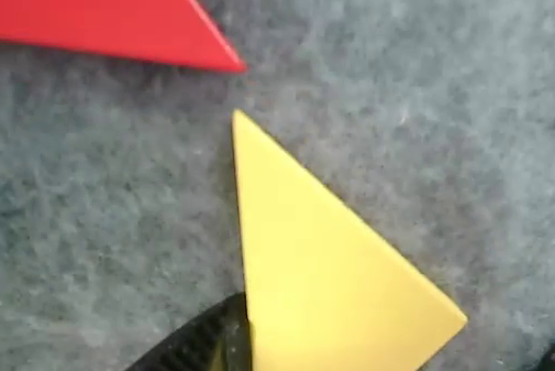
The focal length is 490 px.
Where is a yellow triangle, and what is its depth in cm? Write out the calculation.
Pixel: (347, 318)
Endpoints: (247, 306), (438, 290)
Apparent span = sqrt((438 - 247)**2 + (306 - 290)**2) = 192 px
Real span ~ 4.3 cm
Distance from the camera = focal length * real span / apparent span = 490 * 4.3 / 192 = 11.0 cm
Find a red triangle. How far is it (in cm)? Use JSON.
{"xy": [147, 18], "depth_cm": 8.9}
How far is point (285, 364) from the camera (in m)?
0.115
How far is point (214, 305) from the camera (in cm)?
11.6
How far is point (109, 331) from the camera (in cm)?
11.9
